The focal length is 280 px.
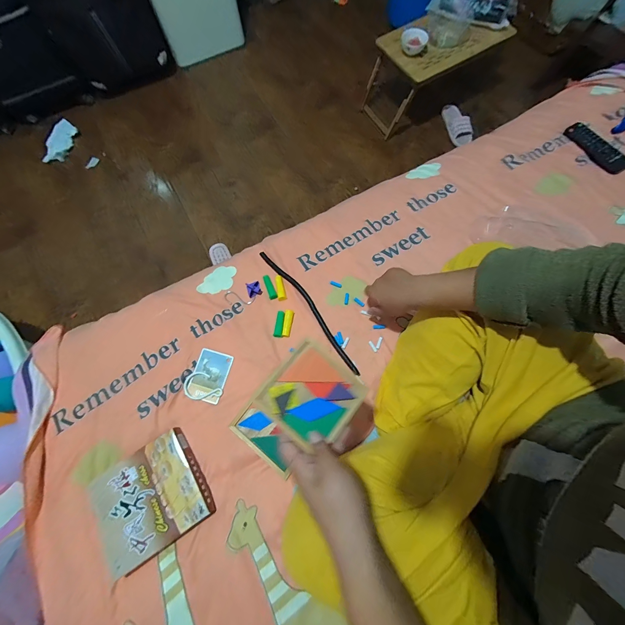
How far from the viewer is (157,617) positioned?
17.65 inches

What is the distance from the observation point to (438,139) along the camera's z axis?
1351 mm

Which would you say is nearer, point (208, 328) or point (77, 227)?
point (208, 328)

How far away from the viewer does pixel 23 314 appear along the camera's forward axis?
3.669 feet

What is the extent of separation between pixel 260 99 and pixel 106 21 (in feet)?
2.380

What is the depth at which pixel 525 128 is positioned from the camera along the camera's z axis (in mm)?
770

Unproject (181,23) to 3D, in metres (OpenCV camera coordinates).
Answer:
(-0.667, -1.472, 1.449)

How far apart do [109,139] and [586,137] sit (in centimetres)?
192.1

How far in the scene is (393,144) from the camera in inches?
53.55

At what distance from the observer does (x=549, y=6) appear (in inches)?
53.22

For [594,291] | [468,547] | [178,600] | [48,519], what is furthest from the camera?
[48,519]

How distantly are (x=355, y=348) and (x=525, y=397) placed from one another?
291 mm

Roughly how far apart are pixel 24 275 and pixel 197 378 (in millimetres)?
1165

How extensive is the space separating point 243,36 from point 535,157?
1.812 meters

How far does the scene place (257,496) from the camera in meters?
0.516

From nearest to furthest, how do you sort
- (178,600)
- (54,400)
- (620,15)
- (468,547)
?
1. (468,547)
2. (178,600)
3. (54,400)
4. (620,15)

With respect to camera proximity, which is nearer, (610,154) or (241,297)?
(241,297)

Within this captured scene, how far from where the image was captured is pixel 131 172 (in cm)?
141.4

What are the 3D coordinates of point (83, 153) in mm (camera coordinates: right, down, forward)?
(-1156, -804, 1437)

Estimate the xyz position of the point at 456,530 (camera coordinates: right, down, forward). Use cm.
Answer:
(17.6, 26.8, 34.9)

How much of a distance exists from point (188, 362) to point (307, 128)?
138.3cm

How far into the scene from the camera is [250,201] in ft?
4.220

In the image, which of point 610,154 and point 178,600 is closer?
point 178,600
